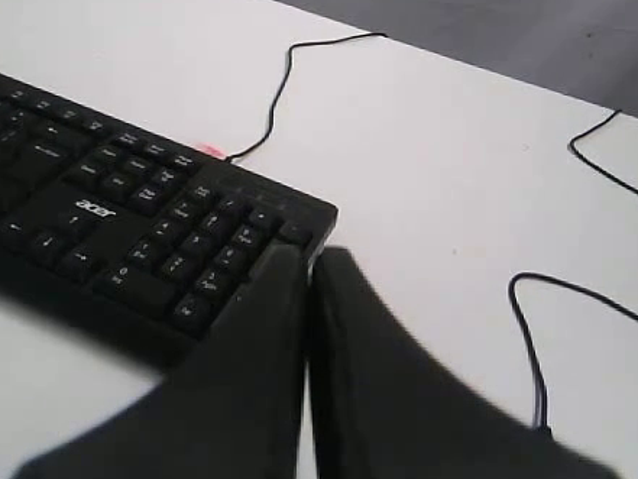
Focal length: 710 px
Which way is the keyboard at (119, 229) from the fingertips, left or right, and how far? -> For the keyboard: 9.2 centimeters left.
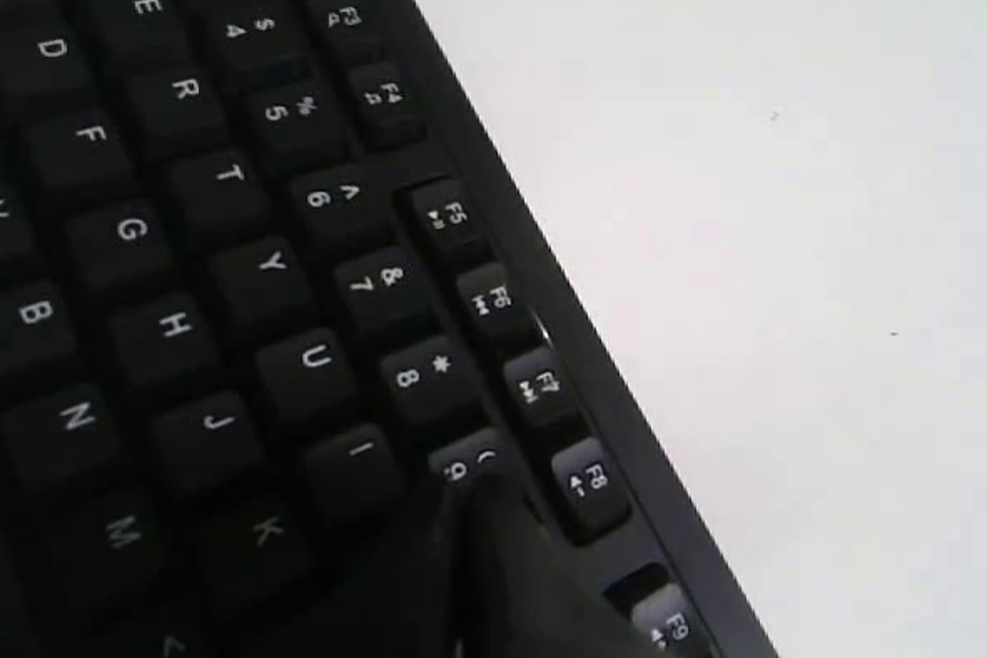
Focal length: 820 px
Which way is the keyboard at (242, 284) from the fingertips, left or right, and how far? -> For the keyboard: 3.8 centimeters left.
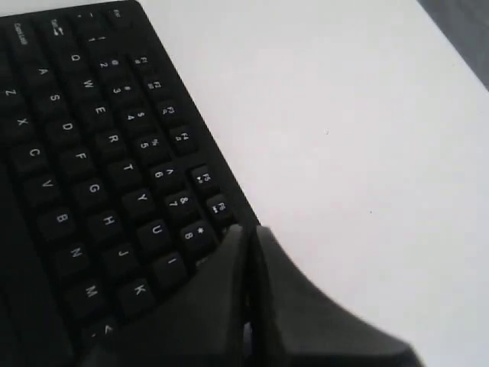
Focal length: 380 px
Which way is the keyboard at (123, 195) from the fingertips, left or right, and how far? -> For the keyboard: 6.3 centimeters left.
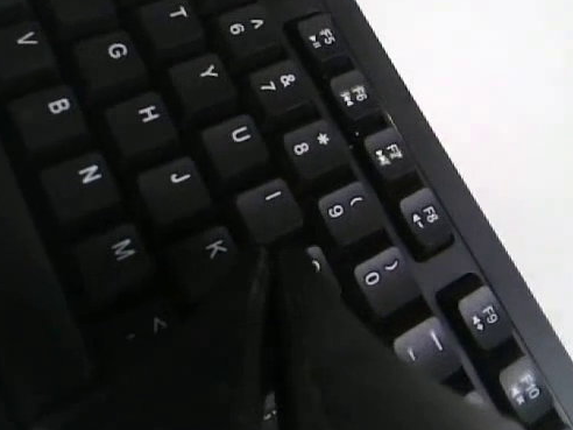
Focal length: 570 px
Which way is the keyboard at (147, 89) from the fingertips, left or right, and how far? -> For the keyboard: 3.1 centimeters left.
